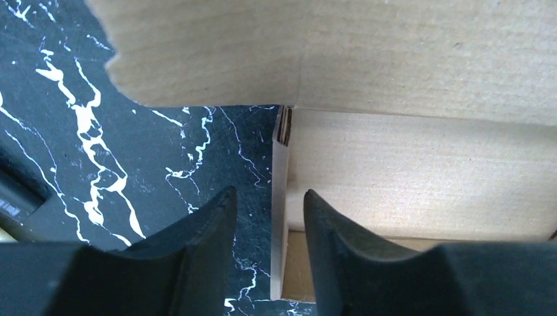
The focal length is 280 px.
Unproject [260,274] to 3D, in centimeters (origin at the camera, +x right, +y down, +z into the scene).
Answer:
(-1.0, 8.6, 21.6)

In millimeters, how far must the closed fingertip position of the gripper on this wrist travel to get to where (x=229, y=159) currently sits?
34

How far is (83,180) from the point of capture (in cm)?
18.1

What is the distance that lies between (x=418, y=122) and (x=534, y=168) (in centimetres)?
7.4

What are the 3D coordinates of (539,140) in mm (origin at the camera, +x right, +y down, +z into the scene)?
(139, -11, 147)

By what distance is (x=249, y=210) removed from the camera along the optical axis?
185 mm

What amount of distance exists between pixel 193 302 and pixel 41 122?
0.152 meters

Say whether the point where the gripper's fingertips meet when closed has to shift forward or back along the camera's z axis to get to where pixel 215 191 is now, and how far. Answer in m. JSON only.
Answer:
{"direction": "forward", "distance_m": 0.029}

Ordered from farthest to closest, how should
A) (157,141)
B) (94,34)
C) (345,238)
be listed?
(157,141)
(94,34)
(345,238)

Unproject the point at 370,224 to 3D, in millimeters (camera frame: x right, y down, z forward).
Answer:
(62, 41, 181)

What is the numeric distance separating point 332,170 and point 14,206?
0.202m

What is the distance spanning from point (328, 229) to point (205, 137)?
9.5 centimetres

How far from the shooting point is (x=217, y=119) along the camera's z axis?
154 millimetres

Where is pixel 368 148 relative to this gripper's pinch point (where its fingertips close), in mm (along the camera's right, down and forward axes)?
(55, -24, 7)

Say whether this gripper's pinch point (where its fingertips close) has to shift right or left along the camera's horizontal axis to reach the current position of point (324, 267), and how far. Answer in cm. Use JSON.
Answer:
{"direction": "right", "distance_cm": 2.0}

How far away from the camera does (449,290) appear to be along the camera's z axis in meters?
0.035

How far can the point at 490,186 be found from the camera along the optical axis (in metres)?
0.163

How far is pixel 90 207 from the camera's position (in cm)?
19.2

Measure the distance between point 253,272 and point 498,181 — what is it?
17.0 centimetres

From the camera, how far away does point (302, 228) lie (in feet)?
0.614

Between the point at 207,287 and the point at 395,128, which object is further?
the point at 395,128

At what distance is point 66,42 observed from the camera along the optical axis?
0.454ft

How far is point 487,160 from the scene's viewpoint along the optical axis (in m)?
0.154

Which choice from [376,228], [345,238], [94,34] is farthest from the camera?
[376,228]

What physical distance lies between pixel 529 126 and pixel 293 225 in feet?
0.454

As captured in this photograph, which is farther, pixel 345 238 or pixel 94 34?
pixel 94 34
